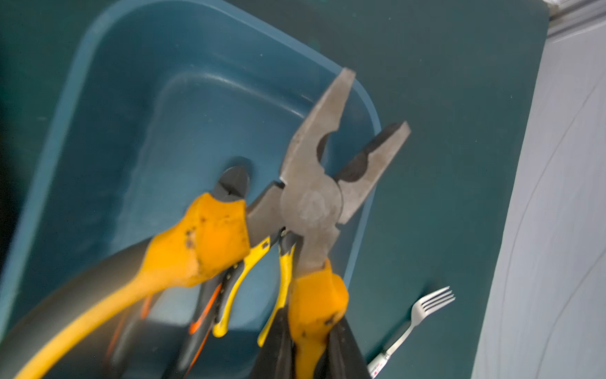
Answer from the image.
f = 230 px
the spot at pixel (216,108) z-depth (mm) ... 179
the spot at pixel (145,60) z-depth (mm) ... 134
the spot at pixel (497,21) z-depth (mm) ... 286
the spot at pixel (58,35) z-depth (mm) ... 149
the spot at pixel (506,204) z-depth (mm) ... 310
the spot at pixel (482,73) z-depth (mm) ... 282
